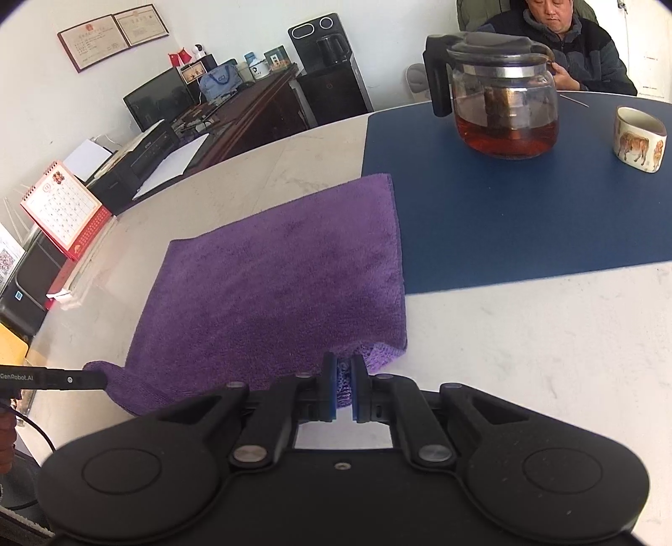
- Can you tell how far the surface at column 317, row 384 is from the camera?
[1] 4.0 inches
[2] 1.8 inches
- [1] 4.0 inches
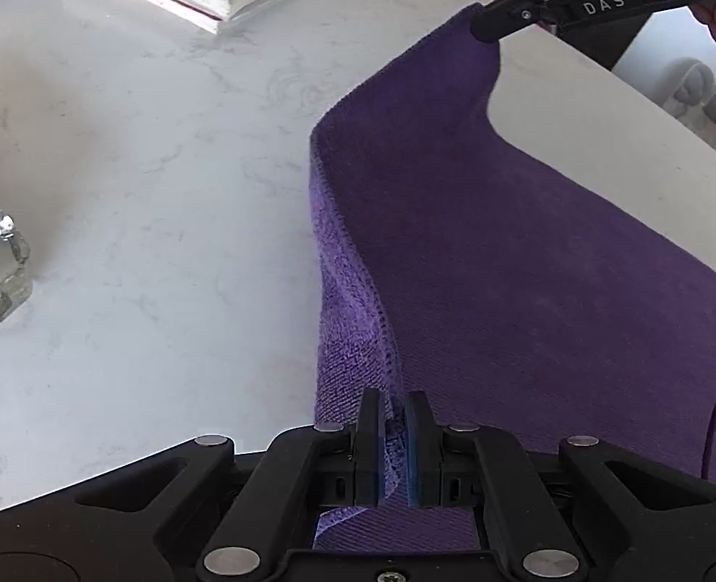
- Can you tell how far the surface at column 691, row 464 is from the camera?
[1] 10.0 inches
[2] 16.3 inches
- [1] 10.0 inches
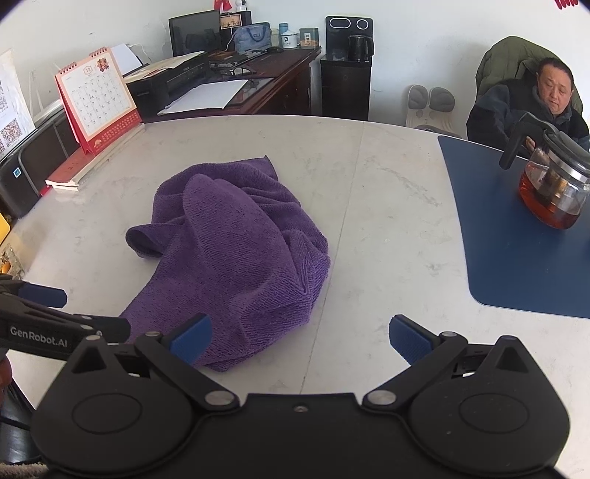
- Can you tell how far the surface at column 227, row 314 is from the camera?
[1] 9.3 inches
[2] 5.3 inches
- [1] 9.3 inches
